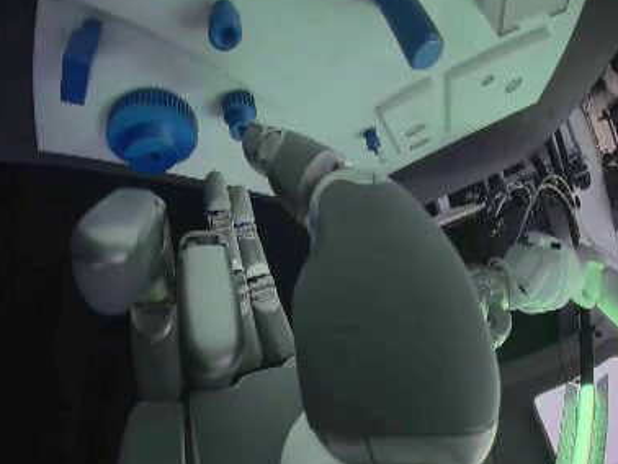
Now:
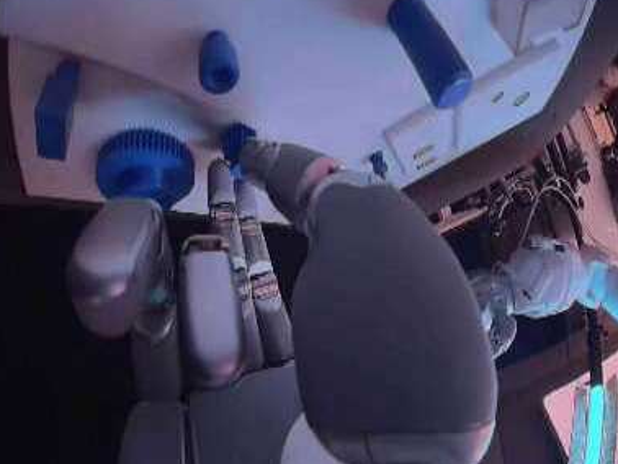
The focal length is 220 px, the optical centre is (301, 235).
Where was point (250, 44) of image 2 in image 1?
[252, 13]
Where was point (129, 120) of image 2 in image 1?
[141, 78]
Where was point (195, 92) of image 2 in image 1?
[203, 51]
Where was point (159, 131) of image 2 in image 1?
[168, 90]
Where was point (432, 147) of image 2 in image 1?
[425, 127]
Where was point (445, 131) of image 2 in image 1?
[437, 112]
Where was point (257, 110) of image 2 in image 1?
[258, 77]
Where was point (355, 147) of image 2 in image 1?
[350, 125]
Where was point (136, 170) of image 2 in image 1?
[145, 127]
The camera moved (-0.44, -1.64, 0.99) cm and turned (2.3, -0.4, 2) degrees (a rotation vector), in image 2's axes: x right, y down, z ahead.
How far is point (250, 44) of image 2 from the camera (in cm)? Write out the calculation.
Same point in image 1: (252, 13)
Lens distortion: too large to triangulate
Depth ~ 6.7 cm
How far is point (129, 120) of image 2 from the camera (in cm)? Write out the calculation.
Same point in image 1: (141, 78)
Lens distortion: too large to triangulate
Depth ~ 8.3 cm
